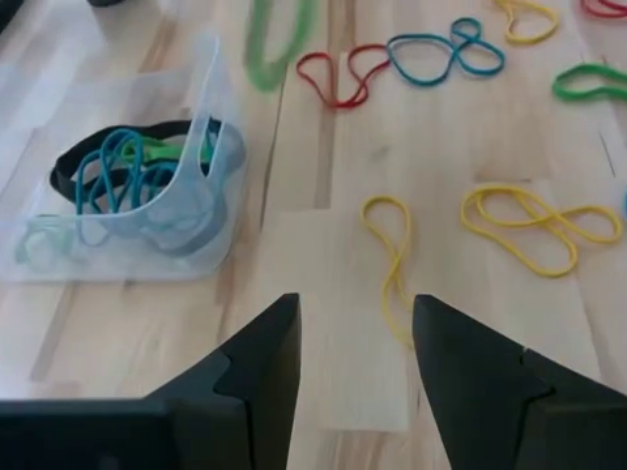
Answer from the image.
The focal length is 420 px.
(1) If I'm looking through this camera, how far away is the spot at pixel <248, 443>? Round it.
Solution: Around 6 cm.
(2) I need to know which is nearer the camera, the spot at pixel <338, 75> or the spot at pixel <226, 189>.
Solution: The spot at pixel <226, 189>.
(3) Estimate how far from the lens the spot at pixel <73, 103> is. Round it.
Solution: Around 39 cm.
